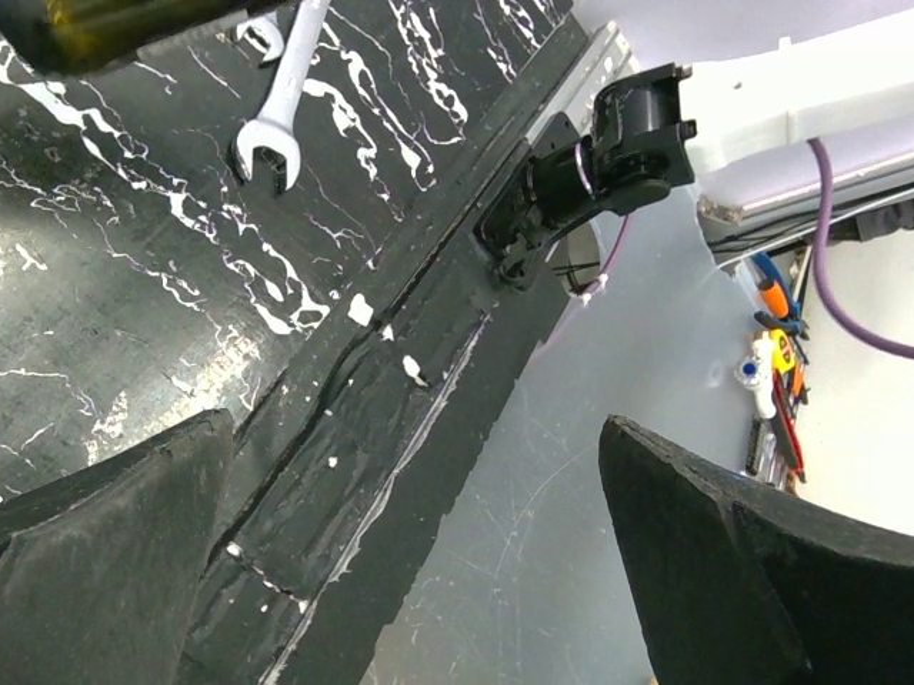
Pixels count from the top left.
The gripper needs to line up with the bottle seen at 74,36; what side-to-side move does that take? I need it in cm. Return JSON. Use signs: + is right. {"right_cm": -12.5}
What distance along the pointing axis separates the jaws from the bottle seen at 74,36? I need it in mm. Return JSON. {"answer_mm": 149}
